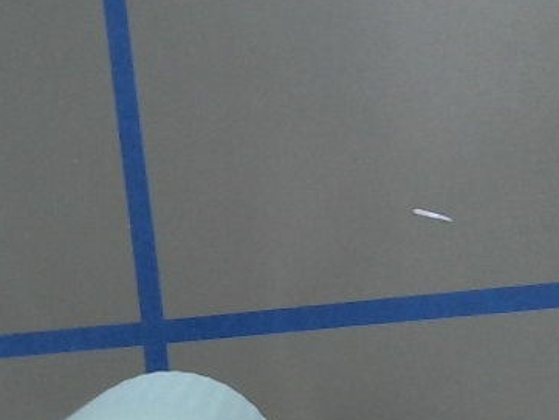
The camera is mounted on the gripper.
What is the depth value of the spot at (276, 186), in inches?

11.7 in.

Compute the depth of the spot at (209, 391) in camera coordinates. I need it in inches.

9.4 in.

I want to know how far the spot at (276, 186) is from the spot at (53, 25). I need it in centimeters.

12.1 cm.

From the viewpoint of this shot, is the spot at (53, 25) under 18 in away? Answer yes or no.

Yes.

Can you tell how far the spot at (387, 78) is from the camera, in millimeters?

297 mm.

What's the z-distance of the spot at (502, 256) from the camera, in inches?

11.4 in.

